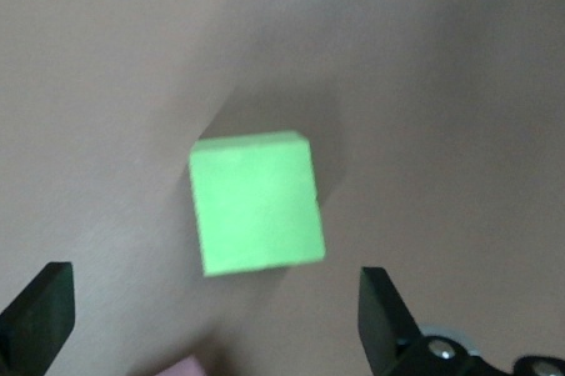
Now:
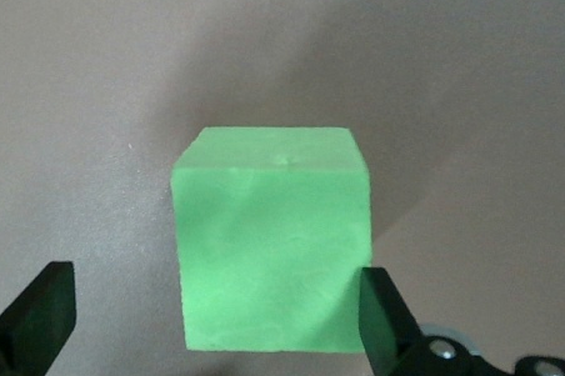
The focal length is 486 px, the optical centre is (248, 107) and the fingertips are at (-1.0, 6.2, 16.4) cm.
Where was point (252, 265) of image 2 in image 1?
[245, 209]
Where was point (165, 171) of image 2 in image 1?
[166, 176]
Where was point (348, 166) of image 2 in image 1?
[296, 143]
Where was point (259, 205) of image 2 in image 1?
[246, 170]
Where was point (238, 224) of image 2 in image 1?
[233, 183]
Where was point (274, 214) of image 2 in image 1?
[255, 175]
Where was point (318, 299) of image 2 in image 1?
[287, 227]
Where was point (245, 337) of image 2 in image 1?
[244, 260]
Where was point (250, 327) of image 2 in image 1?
[246, 253]
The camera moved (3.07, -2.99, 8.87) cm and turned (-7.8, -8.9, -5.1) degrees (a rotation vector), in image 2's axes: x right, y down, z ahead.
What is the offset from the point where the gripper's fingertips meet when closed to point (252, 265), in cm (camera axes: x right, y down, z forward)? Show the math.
Same point in image 1: (245, 209)
Lens distortion: small
With the camera's turn undone = (245, 209) rotated by (7.8, 8.9, 5.1) degrees = (314, 145)
Disparity in y = 145 - 265 = -120 px
Pixels from centre = 145 - 107 = 38 px
Depth = (focal length · move down - pixels from centre · move ahead) / disparity = (486 · (-2.99) - 38 · 8.87) / (-120) = (-1453.14 - 337.06) / (-120) = -1790.2 / (-120) = 14.9 cm
Right of the camera = (x - centre x) · depth / focal length = (252 - 248) · 14.9 / 486 = 0.1 cm
Down from the camera = (y - centre y) · depth / focal length = (265 - 107) · 14.9 / 486 = 4.8 cm
From the fingertips = (right, down, depth) - fingertips = (0.1, 4.8, 14.9) - (-1.0, 6.2, 16.4) = (1.1, -1.4, -1.5) cm
Is that point where the fingertips would close? maybe
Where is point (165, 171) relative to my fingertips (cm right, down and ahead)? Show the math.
Same point in image 1: (166, 176)
Lens distortion: small
With the camera's turn undone = (166, 176) rotated by (7.8, 8.9, 5.1) degrees = (240, 105)
Disparity in x = 240 - 165 = 75 px
Pixels from centre = 240 - 248 = -8 px
Depth = (focal length · move right - pixels from centre · move ahead) / disparity = (486 · 3.07 - (-8) · 8.87) / 75 = (1492.02 - (-70.96)) / 75 = 1562.98 / 75 = 20.8 cm
Right of the camera = (x - centre x) · depth / focal length = (165 - 248) · 20.8 / 486 = -3.6 cm
Down from the camera = (y - centre y) · depth / focal length = (171 - 107) · 20.8 / 486 = 2.7 cm
From the fingertips = (right, down, depth) - fingertips = (-3.6, 2.7, 20.8) - (-1.0, 6.2, 16.4) = (-2.6, -3.5, 4.4) cm
Is that point where the fingertips would close? no
